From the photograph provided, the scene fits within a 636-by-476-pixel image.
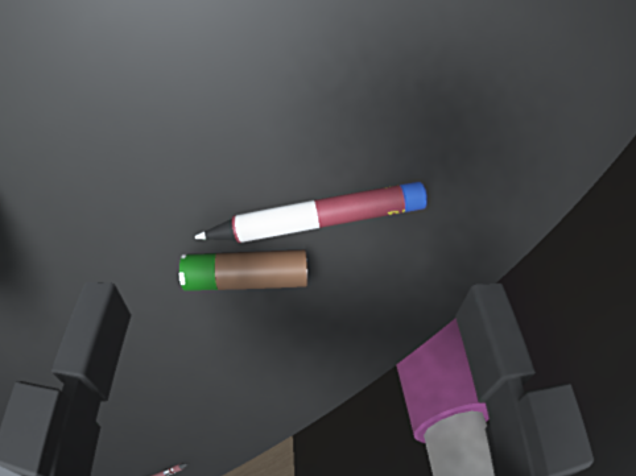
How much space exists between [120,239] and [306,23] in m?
0.155

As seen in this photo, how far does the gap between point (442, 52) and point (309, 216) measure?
104mm

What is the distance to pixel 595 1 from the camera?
140 mm

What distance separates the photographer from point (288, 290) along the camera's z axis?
9.38 inches

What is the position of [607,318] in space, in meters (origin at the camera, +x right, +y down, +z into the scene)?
(0.424, 0.114, 0.438)

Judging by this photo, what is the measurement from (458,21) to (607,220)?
537 mm

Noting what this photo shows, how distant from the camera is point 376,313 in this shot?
25.9 cm

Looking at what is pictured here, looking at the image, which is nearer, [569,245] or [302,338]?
[302,338]

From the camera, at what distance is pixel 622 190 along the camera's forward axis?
0.487 meters

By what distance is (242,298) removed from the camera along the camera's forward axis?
0.784ft

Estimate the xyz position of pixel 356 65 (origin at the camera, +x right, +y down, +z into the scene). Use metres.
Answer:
(0.018, -0.078, 0.160)

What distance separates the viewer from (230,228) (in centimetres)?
19.2

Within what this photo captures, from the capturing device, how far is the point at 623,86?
0.556 feet

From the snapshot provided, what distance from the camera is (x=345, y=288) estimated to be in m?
0.242

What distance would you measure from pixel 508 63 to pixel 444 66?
3.7 cm

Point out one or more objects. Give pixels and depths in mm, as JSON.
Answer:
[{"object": "pen", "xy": [165, 472], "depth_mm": 423}, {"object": "marker", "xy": [319, 212], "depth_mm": 190}, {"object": "battery", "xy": [243, 270], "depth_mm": 201}]
